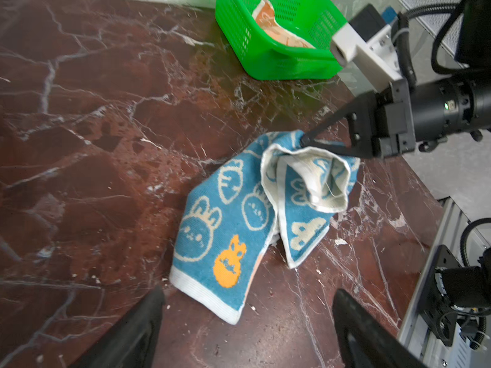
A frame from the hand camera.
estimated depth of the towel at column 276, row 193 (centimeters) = 29.4
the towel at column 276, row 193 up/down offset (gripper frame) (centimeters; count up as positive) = -5.7
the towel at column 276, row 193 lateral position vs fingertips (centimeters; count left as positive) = -4.4
